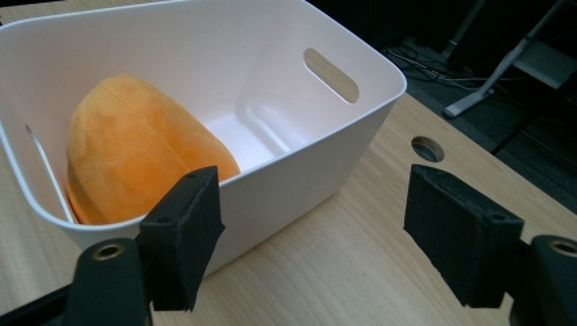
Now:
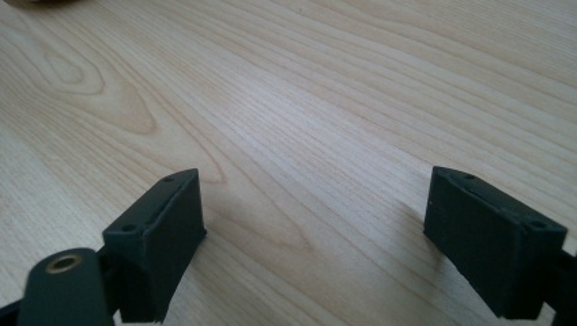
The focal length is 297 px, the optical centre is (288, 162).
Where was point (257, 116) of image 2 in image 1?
out of view
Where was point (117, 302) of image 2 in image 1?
on the gripper
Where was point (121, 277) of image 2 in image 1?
on the gripper
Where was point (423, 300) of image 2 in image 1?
out of view
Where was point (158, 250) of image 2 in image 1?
on the gripper
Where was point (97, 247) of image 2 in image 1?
on the gripper
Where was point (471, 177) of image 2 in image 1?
on the gripper
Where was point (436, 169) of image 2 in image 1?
on the gripper
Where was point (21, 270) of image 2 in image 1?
out of view
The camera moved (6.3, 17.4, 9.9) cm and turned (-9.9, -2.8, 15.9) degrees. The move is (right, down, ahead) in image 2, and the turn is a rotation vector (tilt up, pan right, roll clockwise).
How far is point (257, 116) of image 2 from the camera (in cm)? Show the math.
Same point in image 1: out of view, so can't triangulate
Estimated depth: about 12.7 cm
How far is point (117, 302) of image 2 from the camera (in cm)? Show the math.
Same point in image 1: it moves with the camera, so can't triangulate
Estimated depth: about 5.8 cm
